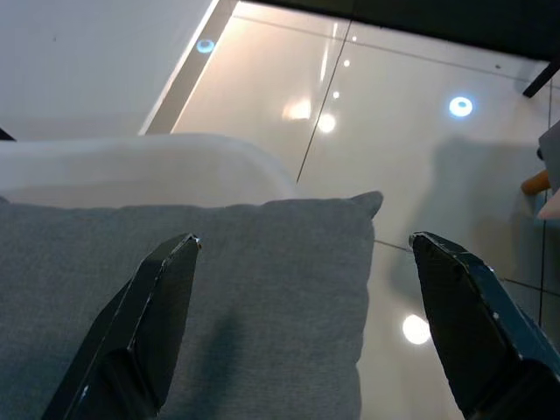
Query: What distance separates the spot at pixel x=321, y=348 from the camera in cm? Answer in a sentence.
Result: Looking through the camera, the spot at pixel x=321, y=348 is about 25.1 centimetres away.
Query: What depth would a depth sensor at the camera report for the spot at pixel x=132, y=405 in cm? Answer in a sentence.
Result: The scene depth at the spot at pixel x=132, y=405 is 7.1 centimetres.
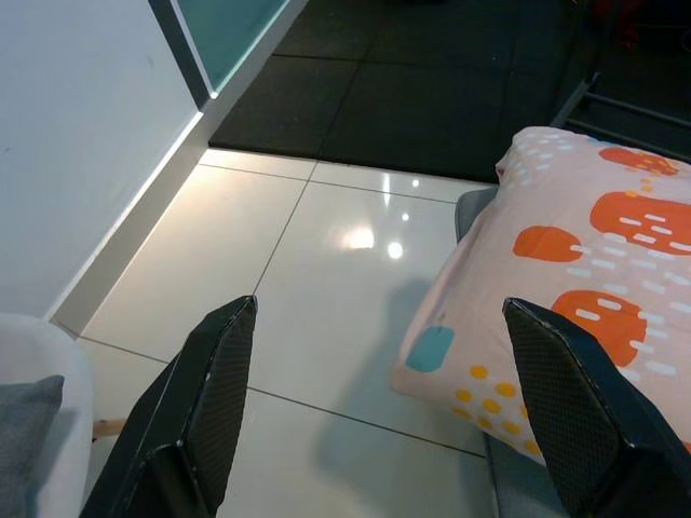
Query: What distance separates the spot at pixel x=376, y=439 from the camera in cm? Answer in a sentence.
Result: Looking through the camera, the spot at pixel x=376, y=439 is about 81.4 centimetres away.
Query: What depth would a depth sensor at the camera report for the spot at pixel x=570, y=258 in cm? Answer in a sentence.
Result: The scene depth at the spot at pixel x=570, y=258 is 39.7 centimetres.
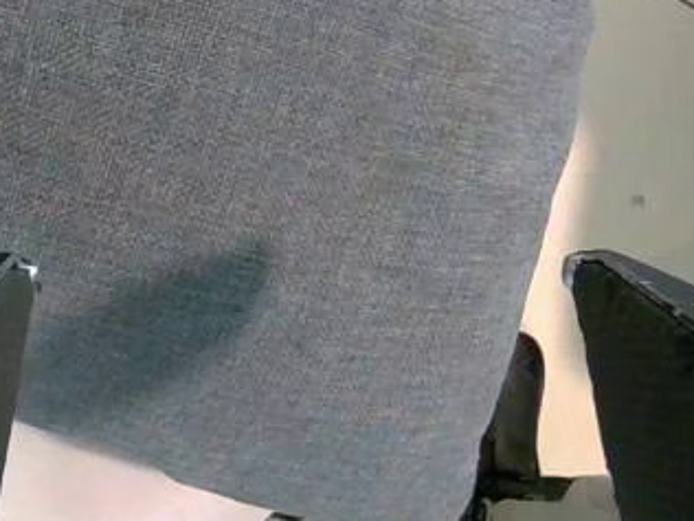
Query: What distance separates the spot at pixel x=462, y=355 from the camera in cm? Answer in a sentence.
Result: Looking through the camera, the spot at pixel x=462, y=355 is about 20.9 centimetres away.
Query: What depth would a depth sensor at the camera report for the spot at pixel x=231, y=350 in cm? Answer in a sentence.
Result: The scene depth at the spot at pixel x=231, y=350 is 18.1 centimetres.
